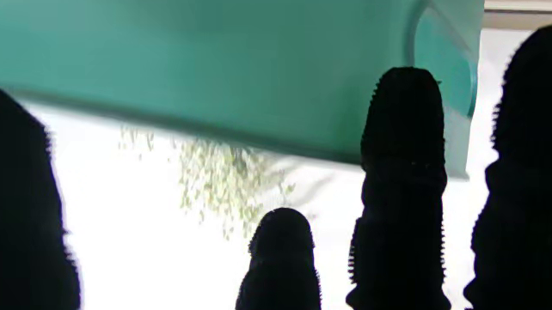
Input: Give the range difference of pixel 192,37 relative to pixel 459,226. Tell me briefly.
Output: About -328 millimetres.
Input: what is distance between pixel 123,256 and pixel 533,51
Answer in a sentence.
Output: They're about 709 millimetres apart.
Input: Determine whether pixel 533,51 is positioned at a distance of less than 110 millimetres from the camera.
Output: Yes
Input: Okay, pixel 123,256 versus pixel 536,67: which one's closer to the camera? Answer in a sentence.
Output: Pixel 536,67 is the nearer one.
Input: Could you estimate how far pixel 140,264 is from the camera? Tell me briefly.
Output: About 693 millimetres from the camera.
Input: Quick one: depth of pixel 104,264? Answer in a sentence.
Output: I'd estimate 735 millimetres.
